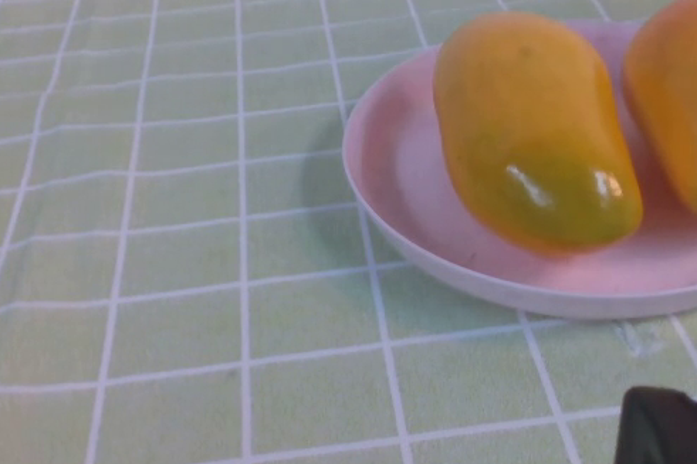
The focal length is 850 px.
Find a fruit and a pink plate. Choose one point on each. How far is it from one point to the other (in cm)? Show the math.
Fruit: pixel (537, 158), depth ≈ 28.0 cm
Pink plate: pixel (682, 264), depth ≈ 30.7 cm
Difference in the image plane ≈ 6.7 cm
Depth difference = 30.7 − 28.0 = 2.7 cm
Straight-line distance = √(difference in the image plane² + depth difference²) = √(6.7² + 2.7²) = 7.2 cm
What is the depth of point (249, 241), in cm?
34.3
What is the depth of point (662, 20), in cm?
33.5
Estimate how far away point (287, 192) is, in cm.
36.5
